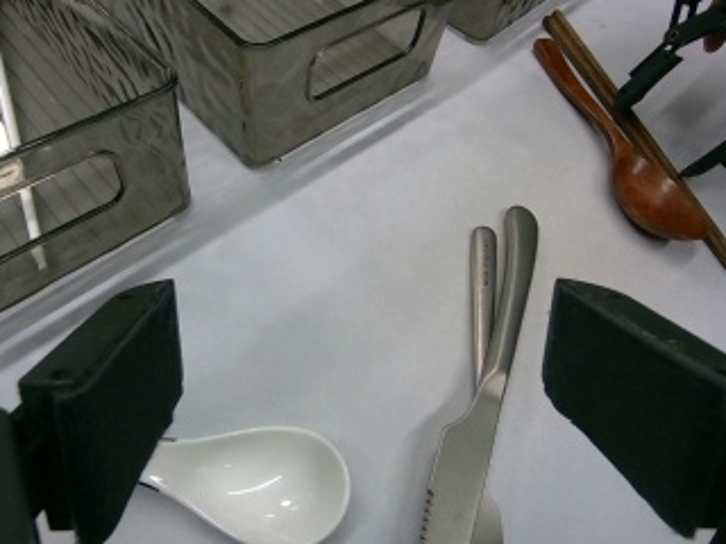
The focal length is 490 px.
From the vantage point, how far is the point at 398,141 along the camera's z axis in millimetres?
296

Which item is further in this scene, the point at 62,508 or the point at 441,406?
the point at 441,406

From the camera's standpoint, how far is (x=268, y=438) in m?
0.19

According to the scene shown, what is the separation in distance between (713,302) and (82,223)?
0.31 m

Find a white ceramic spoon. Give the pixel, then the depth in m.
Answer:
[264,481], 0.187 m

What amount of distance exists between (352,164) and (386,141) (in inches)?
1.14

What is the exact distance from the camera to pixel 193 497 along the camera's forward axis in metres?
0.18

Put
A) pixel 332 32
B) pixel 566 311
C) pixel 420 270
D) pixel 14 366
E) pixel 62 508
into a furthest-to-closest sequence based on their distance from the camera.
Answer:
1. pixel 420 270
2. pixel 332 32
3. pixel 14 366
4. pixel 566 311
5. pixel 62 508

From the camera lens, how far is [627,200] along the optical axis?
11.24 inches

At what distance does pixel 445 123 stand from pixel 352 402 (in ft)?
0.61

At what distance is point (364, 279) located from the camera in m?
0.24

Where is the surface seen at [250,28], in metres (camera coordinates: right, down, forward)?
(-0.076, -0.164, 0.326)

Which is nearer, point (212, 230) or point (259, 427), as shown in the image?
point (259, 427)

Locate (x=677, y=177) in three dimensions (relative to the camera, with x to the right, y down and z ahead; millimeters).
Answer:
(192, -58, 317)

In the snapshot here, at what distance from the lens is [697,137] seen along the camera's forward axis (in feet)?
1.13

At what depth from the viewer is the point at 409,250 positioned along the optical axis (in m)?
0.26

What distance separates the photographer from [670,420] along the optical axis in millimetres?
73

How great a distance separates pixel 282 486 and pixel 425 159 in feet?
0.64

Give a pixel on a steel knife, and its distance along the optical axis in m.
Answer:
(477,418), 0.203 m
